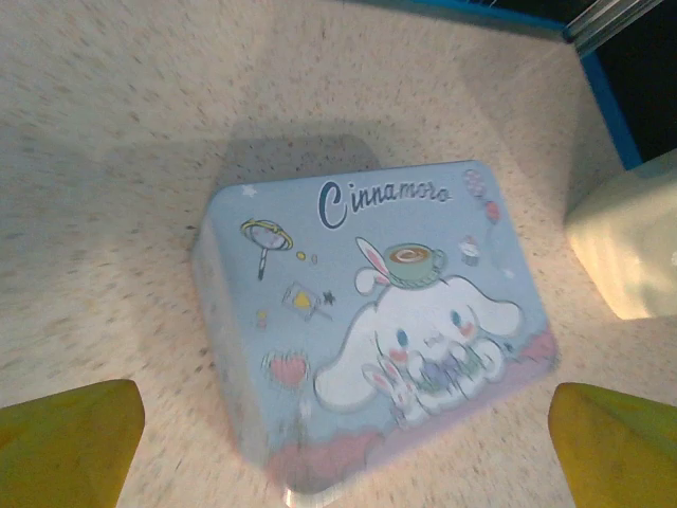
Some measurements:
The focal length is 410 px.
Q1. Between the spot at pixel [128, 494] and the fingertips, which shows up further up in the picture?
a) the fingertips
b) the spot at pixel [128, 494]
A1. a)

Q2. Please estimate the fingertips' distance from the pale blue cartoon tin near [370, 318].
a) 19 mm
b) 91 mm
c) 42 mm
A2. b)

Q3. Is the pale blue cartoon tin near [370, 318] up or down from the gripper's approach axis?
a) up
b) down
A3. b)

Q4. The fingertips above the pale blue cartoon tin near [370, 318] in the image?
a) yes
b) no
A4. b)

